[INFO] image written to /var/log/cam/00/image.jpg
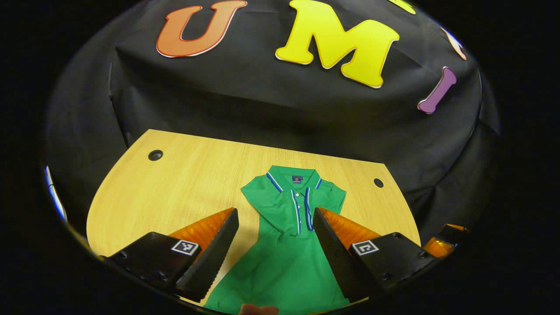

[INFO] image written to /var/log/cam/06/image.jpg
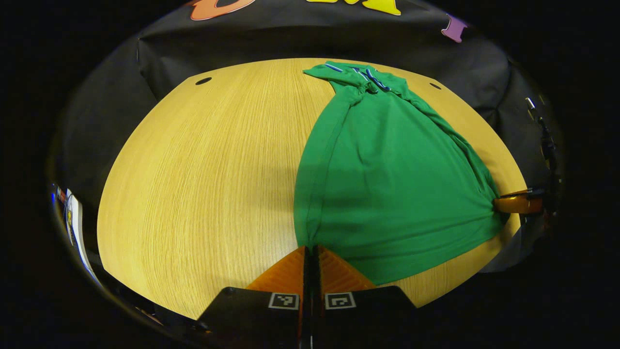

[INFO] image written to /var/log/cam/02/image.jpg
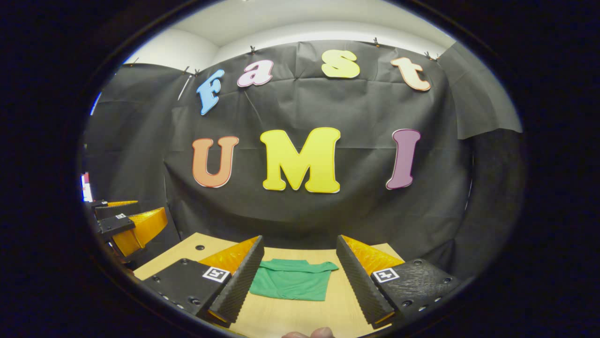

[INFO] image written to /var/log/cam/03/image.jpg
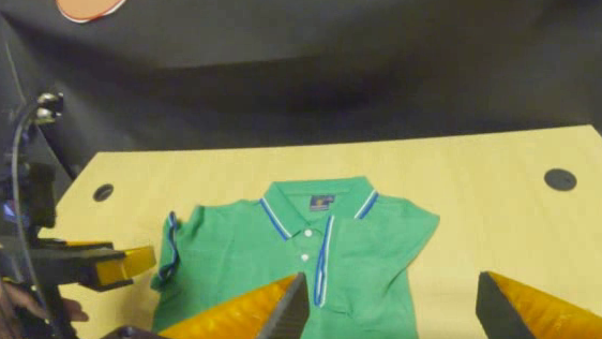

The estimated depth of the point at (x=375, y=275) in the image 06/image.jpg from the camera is 4.5 in.
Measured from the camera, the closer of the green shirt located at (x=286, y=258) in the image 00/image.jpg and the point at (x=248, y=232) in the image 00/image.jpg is the green shirt located at (x=286, y=258) in the image 00/image.jpg.
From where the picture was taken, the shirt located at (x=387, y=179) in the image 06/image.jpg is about 6.6 in away.
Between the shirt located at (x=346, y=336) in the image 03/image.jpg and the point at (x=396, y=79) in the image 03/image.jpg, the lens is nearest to the shirt located at (x=346, y=336) in the image 03/image.jpg.
